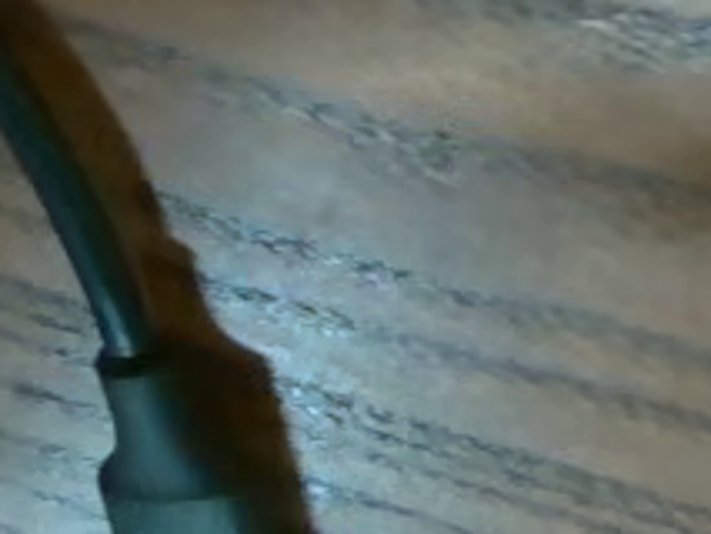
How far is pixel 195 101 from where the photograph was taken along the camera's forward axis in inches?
3.26

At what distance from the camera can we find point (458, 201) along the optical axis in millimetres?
86

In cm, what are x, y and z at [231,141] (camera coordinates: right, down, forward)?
(-1.0, -1.0, 8.5)

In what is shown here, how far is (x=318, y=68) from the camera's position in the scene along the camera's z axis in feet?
0.266

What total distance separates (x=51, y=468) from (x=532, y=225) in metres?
0.050

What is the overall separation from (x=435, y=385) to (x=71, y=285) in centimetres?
3.2

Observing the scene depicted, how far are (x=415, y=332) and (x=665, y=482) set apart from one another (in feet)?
0.091

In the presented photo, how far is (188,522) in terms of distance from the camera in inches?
3.65

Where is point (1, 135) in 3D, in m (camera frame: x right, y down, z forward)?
(-0.027, -0.010, 0.082)

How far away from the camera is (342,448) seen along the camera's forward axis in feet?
0.327

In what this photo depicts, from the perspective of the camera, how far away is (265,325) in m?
0.093

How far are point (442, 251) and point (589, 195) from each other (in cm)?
1.3

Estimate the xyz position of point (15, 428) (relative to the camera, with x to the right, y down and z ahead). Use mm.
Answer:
(-31, 14, 100)

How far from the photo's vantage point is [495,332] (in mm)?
93

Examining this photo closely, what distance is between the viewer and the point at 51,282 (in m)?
0.092

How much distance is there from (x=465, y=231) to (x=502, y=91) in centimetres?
1.2

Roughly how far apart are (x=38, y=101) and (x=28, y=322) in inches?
0.86

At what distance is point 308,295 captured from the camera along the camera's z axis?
0.300ft
